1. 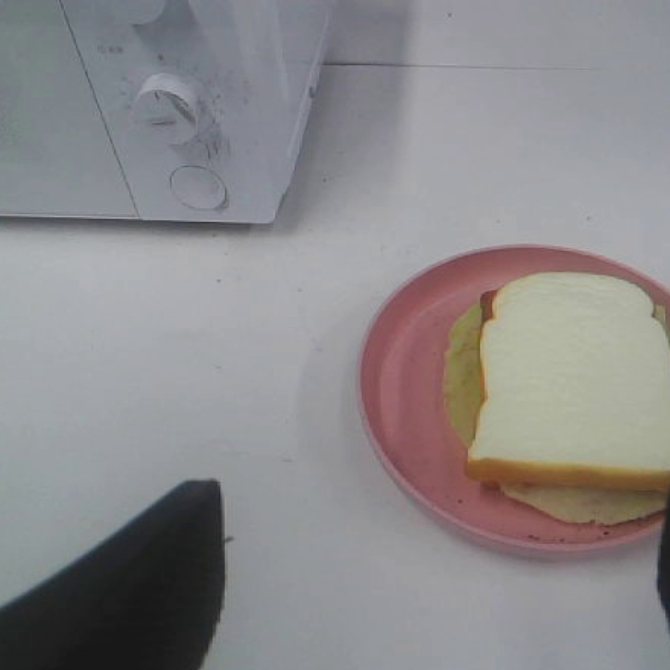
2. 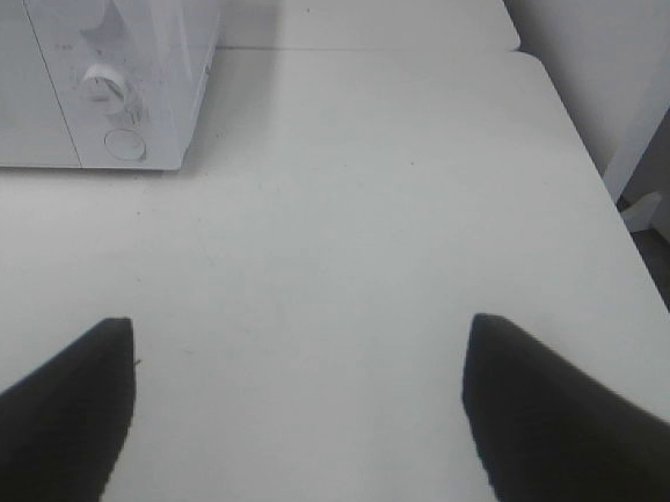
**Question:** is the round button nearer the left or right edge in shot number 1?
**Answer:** Left.

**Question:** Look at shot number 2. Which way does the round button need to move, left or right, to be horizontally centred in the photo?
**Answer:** Right.

